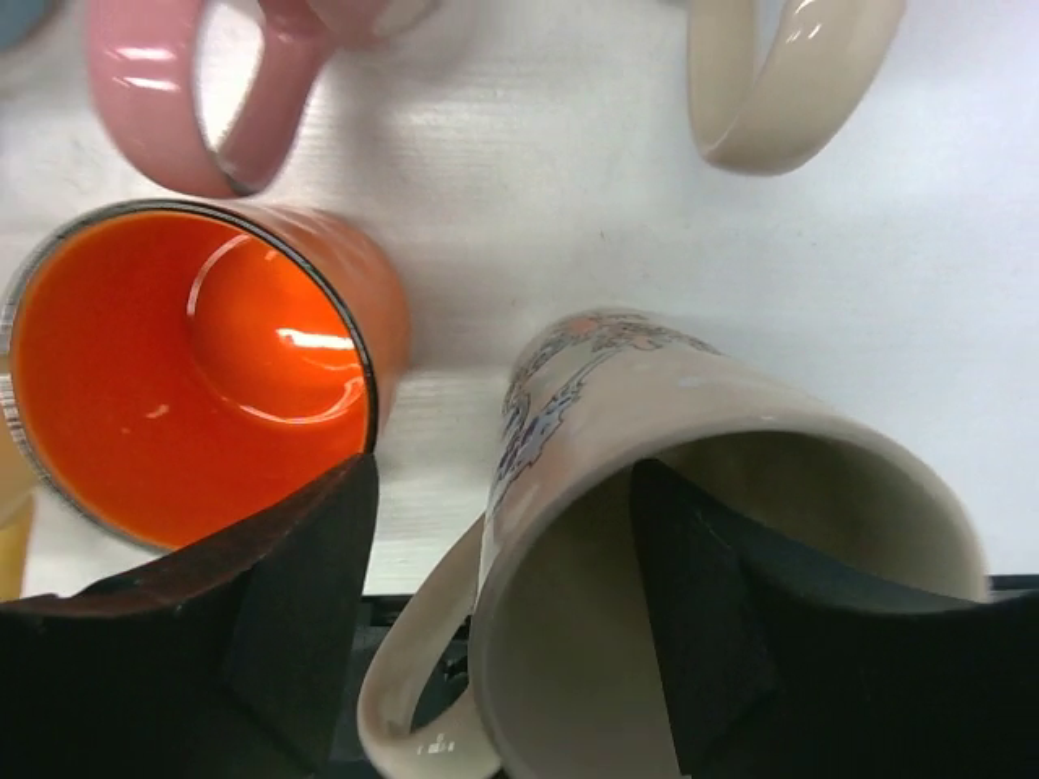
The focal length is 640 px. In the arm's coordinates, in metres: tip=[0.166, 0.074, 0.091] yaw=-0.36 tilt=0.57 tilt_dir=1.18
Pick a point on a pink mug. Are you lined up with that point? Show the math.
Pink mug: pixel (142, 44)
Where the gripper would land: (503, 467)
Error right in the image ≈ -0.060 m
Error up in the image ≈ 0.084 m
Image right, in the arm's axes = (cos(yaw), sin(yaw)) = (cos(-0.36), sin(-0.36)) = (0.936, -0.352)
Image up, in the arm's axes = (-sin(yaw), cos(yaw)) = (0.352, 0.936)
Move = error right × image right + error up × image up = -0.060 × (0.936, -0.352) + 0.084 × (0.352, 0.936) = (-0.027, 0.100) m
New position = tip + move = (0.166, 0.074) + (-0.027, 0.100) = (0.139, 0.174) m
Length of the move = √((-0.027)² + 0.100²) = 0.104 m
Lined up (within 0.02 m)? 0.104 ≥ 0.02, so no
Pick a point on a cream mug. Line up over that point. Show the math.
Cream mug: pixel (611, 390)
Where the gripper would land: (503, 467)
Error right in the image ≈ 0.023 m
Error up in the image ≈ 0.022 m
Image right, in the arm's axes = (cos(yaw), sin(yaw)) = (cos(-0.36), sin(-0.36)) = (0.936, -0.352)
Image up, in the arm's axes = (-sin(yaw), cos(yaw)) = (0.352, 0.936)
Move = error right × image right + error up × image up = 0.023 × (0.936, -0.352) + 0.022 × (0.352, 0.936) = (0.029, 0.012) m
New position = tip + move = (0.166, 0.074) + (0.029, 0.012) = (0.195, 0.086) m
Length of the move = √(0.029² + 0.012²) = 0.031 m
Lined up before moving (within 0.02 m)? 0.031 ≥ 0.02, so no
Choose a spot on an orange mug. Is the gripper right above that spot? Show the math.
Orange mug: pixel (206, 356)
Where the gripper would land: (503, 467)
Error right in the image ≈ -0.103 m
Error up in the image ≈ 0.006 m
Image right, in the arm's axes = (cos(yaw), sin(yaw)) = (cos(-0.36), sin(-0.36)) = (0.936, -0.352)
Image up, in the arm's axes = (-sin(yaw), cos(yaw)) = (0.352, 0.936)
Move = error right × image right + error up × image up = -0.103 × (0.936, -0.352) + 0.006 × (0.352, 0.936) = (-0.094, 0.042) m
New position = tip + move = (0.166, 0.074) + (-0.094, 0.042) = (0.072, 0.116) m
Length of the move = √((-0.094)² + 0.042²) = 0.103 m
Lined up (within 0.02 m)? 0.103 ≥ 0.02, so no
